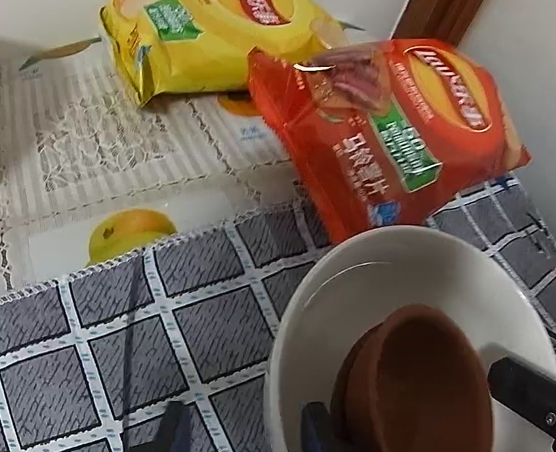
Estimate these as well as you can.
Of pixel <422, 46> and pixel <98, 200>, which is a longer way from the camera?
pixel <422, 46>

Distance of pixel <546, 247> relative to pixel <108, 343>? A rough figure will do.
about 309 mm

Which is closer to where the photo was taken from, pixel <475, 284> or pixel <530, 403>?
pixel <530, 403>

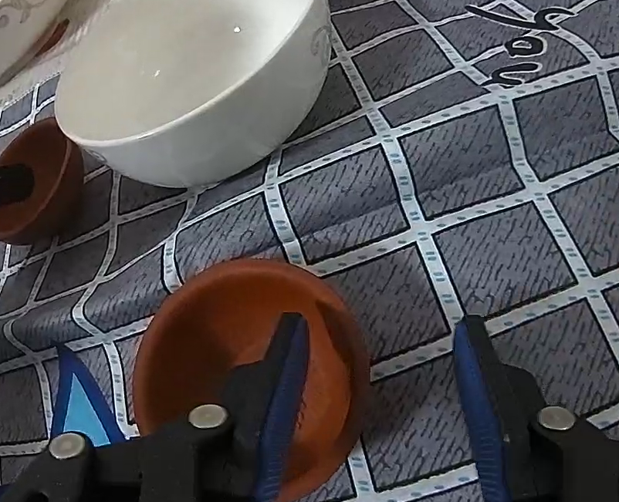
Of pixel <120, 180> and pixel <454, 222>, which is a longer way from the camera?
pixel <120, 180>

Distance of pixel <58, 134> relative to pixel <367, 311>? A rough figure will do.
about 179 mm

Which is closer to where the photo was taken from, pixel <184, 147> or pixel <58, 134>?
pixel <184, 147>

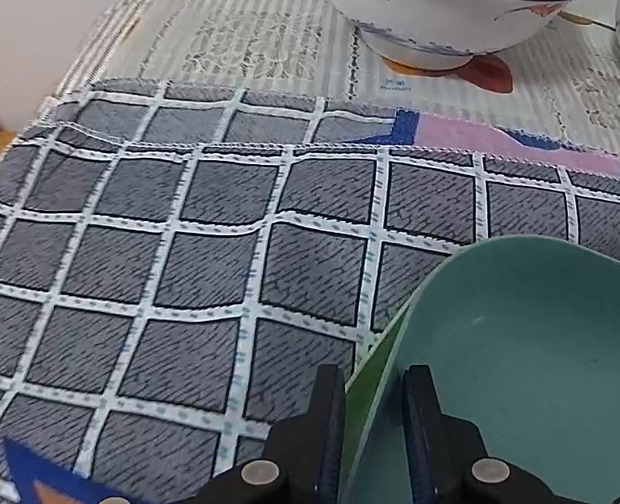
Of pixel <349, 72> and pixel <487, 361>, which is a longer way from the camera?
pixel <349, 72>

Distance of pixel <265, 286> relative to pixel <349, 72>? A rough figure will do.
about 154 mm

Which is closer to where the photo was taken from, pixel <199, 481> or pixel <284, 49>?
pixel <199, 481>

